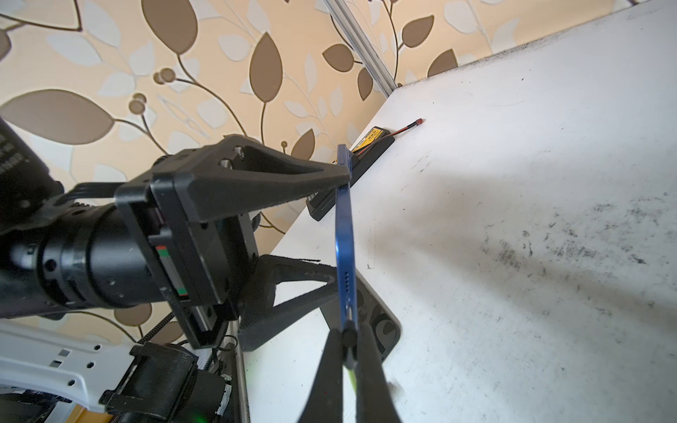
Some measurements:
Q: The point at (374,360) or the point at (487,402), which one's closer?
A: point at (374,360)
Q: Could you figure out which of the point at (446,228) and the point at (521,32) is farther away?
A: point at (521,32)
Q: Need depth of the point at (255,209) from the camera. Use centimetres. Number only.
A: 12.1
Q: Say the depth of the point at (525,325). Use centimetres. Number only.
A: 19.0
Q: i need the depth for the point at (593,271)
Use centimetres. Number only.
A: 18.2
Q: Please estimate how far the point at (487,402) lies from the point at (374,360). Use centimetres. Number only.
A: 16.9
